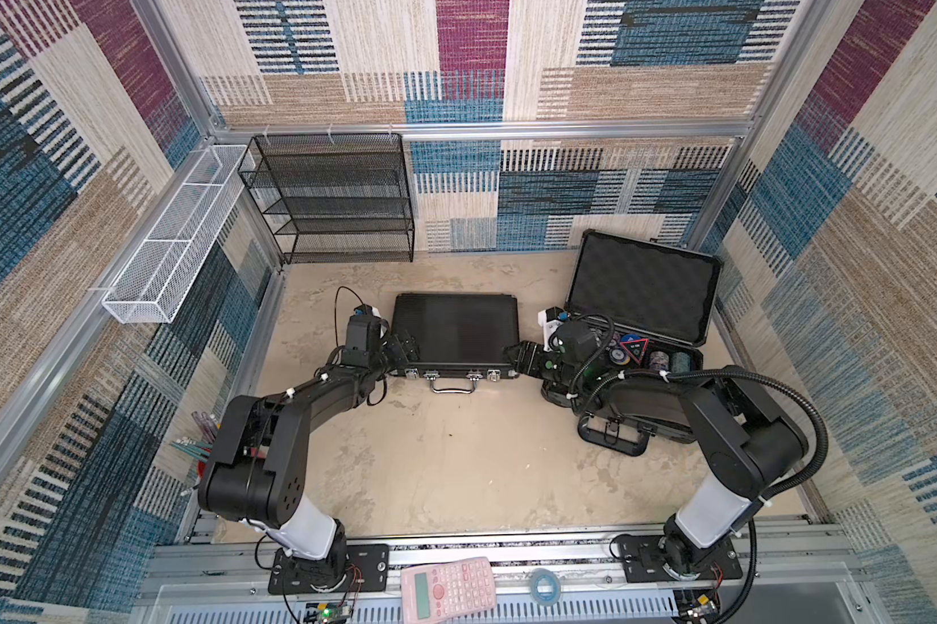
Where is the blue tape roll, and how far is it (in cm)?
(552, 576), 72.7 cm
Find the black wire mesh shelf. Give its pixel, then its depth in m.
(326, 197), 1.118 m
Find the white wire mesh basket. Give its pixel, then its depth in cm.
(153, 283), 71.9 cm
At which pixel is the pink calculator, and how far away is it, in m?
(440, 593), 0.712 m
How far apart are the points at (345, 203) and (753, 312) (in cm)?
103.5
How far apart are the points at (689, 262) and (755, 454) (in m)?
0.612
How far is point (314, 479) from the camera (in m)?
0.850
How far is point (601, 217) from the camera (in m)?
1.191
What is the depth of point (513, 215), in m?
1.180
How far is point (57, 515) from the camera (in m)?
0.596
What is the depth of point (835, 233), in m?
0.767
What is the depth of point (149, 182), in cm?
78.0
